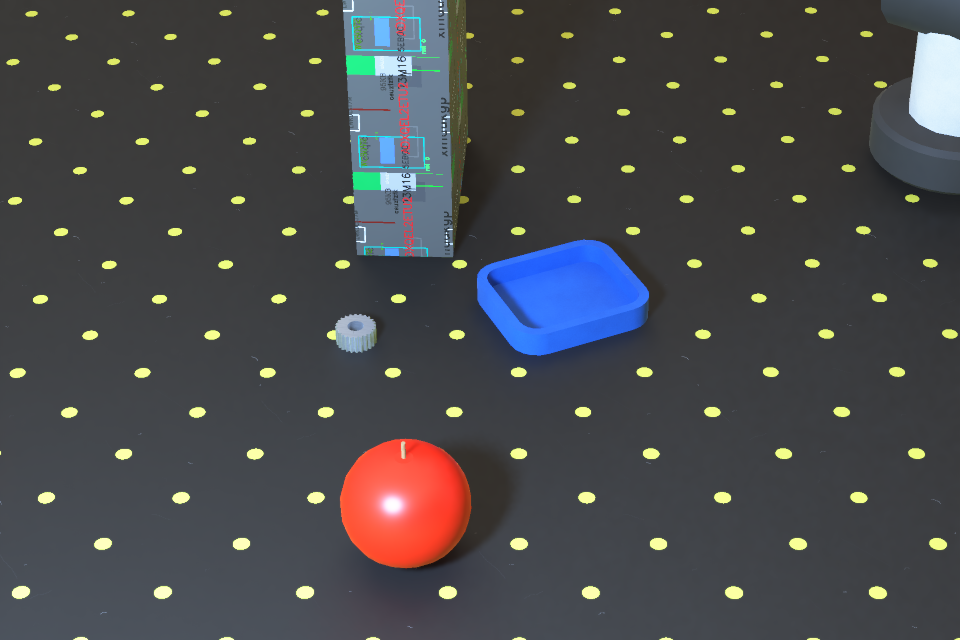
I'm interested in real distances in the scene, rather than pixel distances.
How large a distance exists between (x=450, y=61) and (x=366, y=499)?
33.7 centimetres

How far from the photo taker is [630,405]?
1.29 m

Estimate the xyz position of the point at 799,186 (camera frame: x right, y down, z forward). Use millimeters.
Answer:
(226, -94, 1482)

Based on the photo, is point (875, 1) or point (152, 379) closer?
point (152, 379)

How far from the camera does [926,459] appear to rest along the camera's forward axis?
4.077 ft

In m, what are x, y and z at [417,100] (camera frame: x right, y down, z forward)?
(-0.040, -0.141, 1.344)

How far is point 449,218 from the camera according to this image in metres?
1.40

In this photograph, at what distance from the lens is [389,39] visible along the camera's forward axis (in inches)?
51.91

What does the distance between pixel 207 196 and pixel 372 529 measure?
0.42m

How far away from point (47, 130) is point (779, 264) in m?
0.55

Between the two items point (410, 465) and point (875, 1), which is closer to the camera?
point (410, 465)

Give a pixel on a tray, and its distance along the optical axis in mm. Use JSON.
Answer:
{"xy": [562, 297], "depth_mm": 1373}

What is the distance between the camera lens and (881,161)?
1492 mm

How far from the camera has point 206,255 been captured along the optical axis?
1422 millimetres

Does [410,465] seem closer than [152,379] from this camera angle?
Yes

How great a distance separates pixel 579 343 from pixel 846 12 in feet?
1.63

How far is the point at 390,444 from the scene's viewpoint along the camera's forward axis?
115.9cm

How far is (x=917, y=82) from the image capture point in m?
1.47
